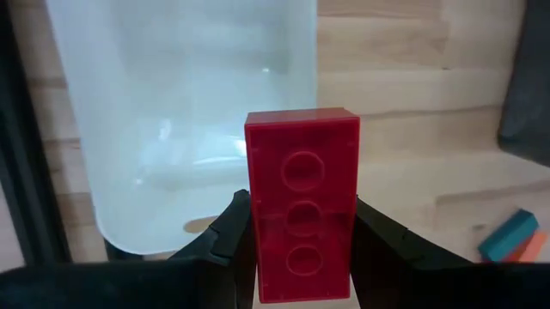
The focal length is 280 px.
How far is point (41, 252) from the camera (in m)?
0.209
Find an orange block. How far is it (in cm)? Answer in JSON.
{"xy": [526, 253], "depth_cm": 33.7}
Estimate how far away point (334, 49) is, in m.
0.238
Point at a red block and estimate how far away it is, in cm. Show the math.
Position in the image: (302, 142)
Endpoints: (252, 208), (355, 202)
Size in pixels = sqrt((355 - 252)**2 + (208 - 202)**2) = 103 px
Real size ~ 3.1 cm
Depth = focal length * real size / size in pixels = 280 * 3.1 / 103 = 8.4 cm
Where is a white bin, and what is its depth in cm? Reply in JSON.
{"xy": [178, 63], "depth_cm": 21.1}
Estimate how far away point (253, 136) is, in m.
0.078
